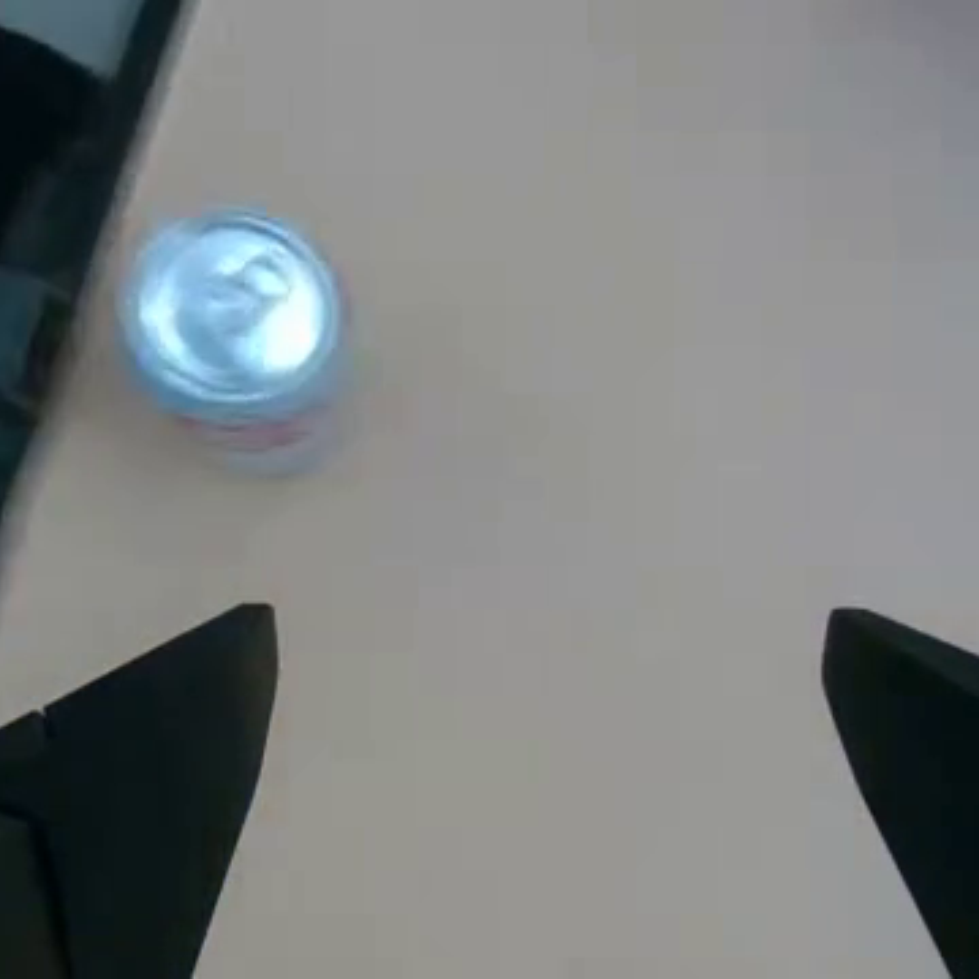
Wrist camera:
Q1. How close are the fingertips to the silver-topped can at x=227, y=322, distance-wise?
A1. 15.9 cm in a straight line.

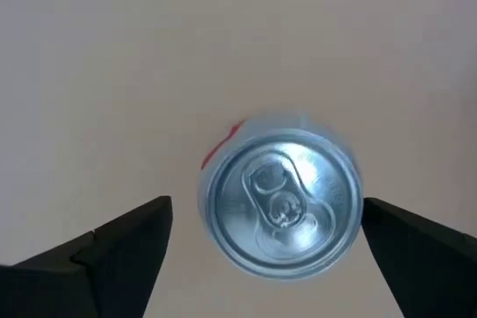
Q2. How close are the fingertips to the silver can at x=282, y=203, distance-wise?
A2. 1.2 cm in a straight line.

